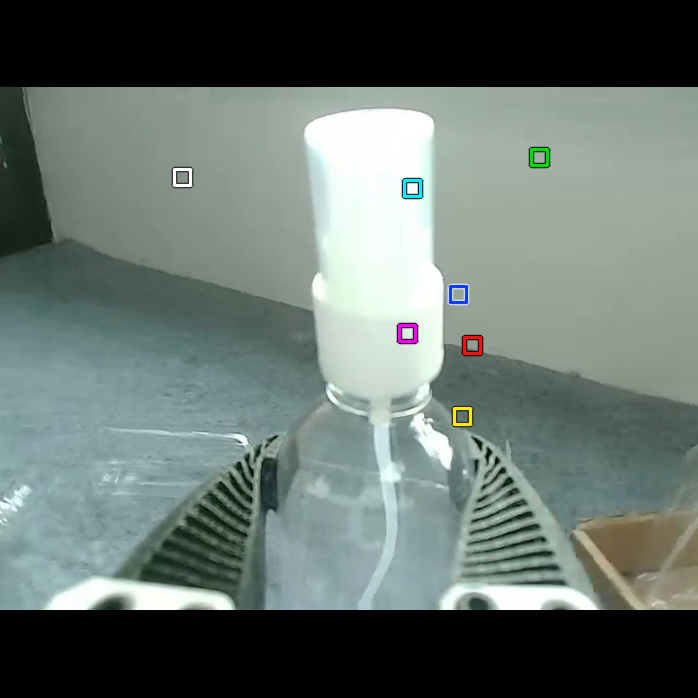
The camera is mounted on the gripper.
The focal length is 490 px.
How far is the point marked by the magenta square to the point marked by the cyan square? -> 23 mm
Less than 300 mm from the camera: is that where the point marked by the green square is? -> nope
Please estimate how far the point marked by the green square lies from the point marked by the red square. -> 179 mm
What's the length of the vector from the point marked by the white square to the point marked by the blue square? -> 339 mm
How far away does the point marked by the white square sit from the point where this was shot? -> 560 mm
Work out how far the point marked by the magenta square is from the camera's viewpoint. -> 83 mm
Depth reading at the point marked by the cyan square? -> 73 mm
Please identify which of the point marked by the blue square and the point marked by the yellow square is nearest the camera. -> the point marked by the yellow square
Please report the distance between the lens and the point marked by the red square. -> 488 mm
